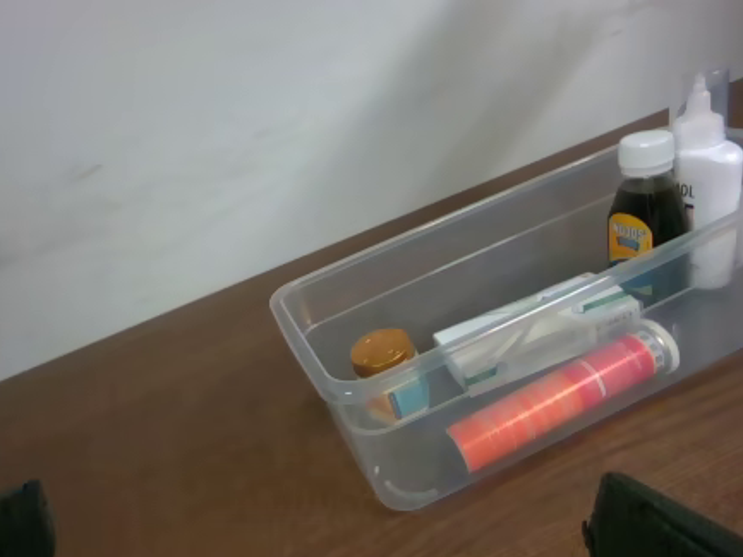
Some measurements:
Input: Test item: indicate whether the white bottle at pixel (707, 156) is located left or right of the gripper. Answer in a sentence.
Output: With respect to the fingers, the white bottle at pixel (707, 156) is located on the right.
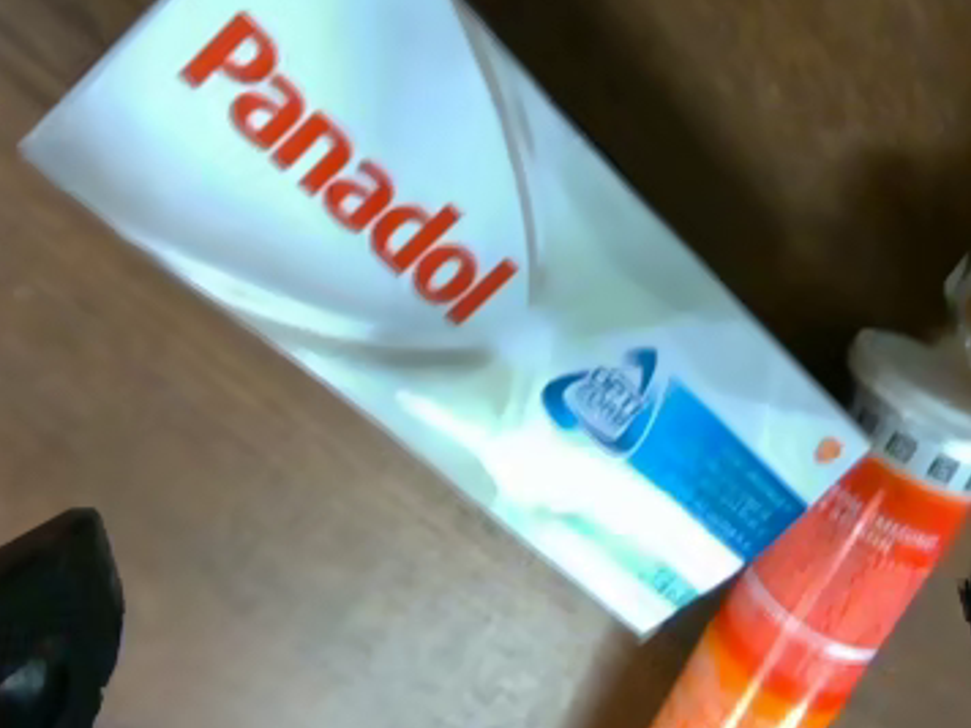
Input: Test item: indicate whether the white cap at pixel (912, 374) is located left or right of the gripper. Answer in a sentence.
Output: With respect to the fingers, the white cap at pixel (912, 374) is located on the right.
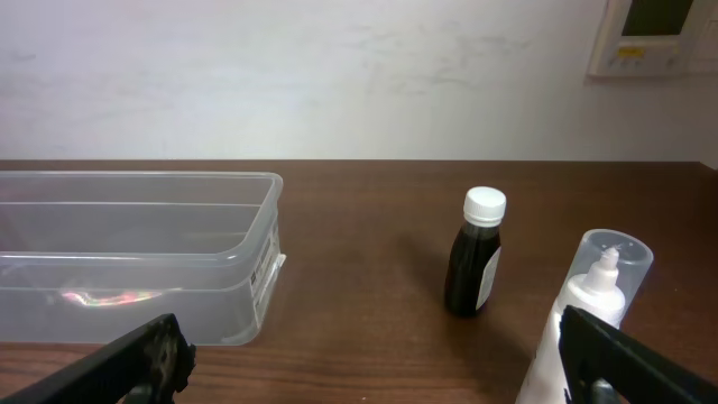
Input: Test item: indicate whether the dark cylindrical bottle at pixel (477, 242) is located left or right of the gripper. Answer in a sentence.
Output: With respect to the fingers, the dark cylindrical bottle at pixel (477, 242) is located on the right.
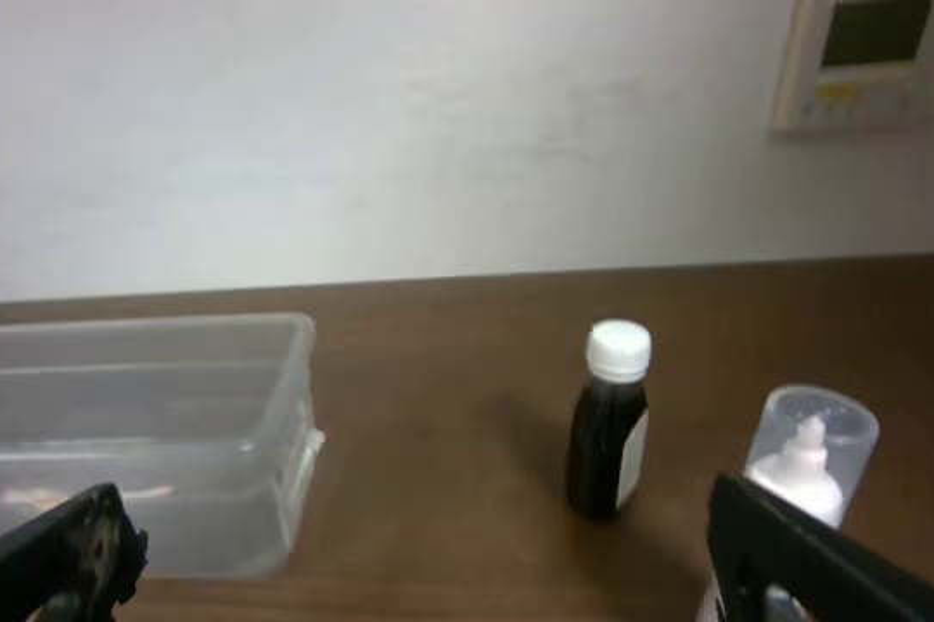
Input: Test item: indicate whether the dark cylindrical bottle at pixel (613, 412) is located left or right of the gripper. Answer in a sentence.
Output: With respect to the fingers, the dark cylindrical bottle at pixel (613, 412) is located on the right.
